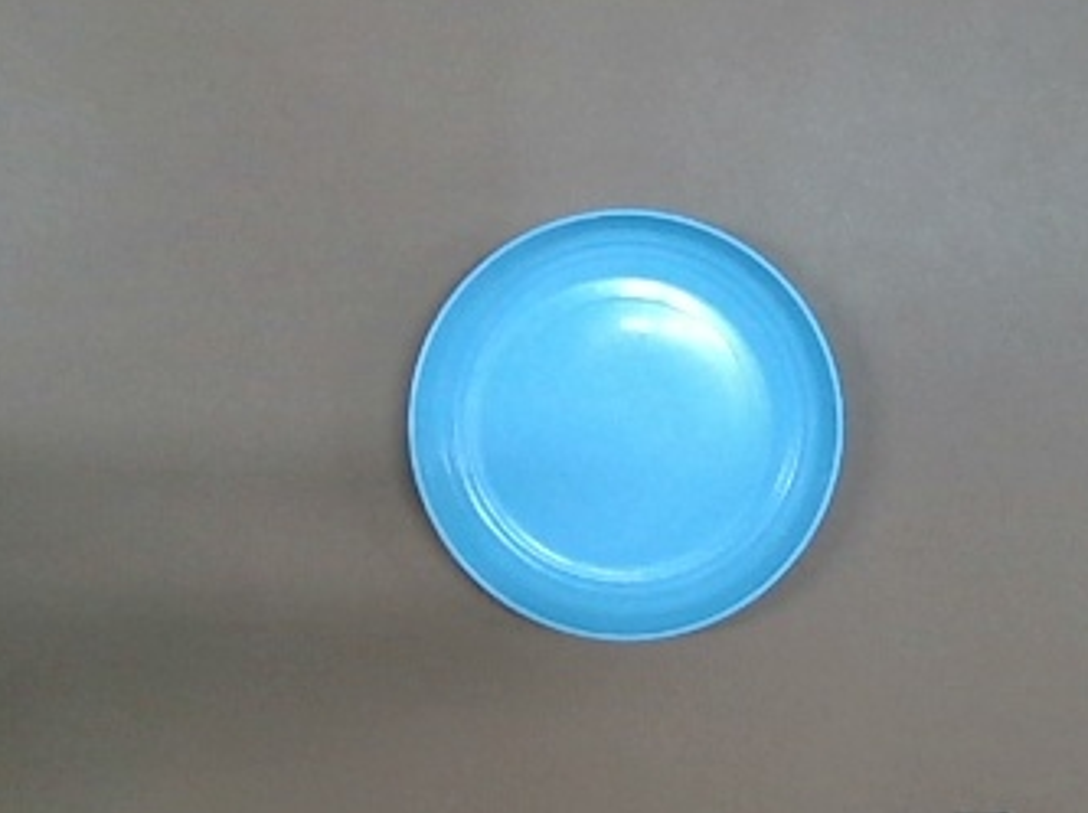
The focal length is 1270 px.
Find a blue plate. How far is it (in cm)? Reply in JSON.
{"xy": [628, 386], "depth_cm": 59.0}
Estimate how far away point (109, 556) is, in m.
0.602
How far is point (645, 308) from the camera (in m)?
0.586
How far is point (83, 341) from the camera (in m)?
0.596
